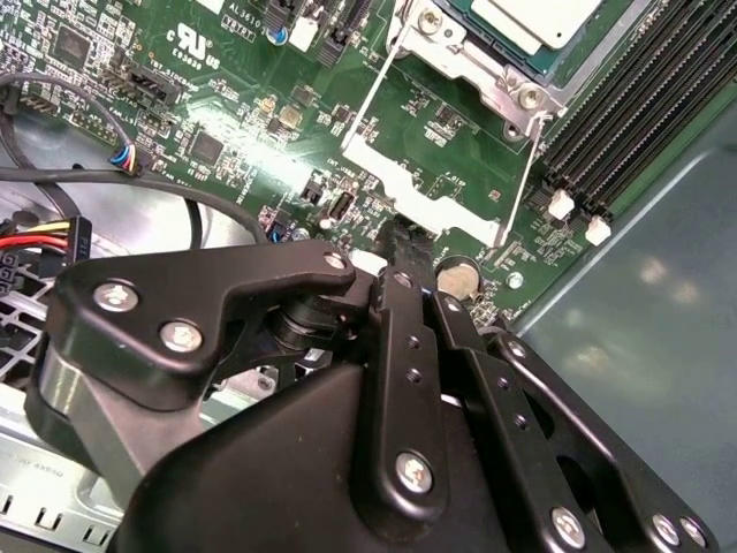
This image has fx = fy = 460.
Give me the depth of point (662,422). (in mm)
236 mm

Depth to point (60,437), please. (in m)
0.076 m

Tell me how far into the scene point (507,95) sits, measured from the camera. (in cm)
16.8 cm

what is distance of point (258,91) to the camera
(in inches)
6.9 in

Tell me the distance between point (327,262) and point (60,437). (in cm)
6.6 cm

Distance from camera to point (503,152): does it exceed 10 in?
no

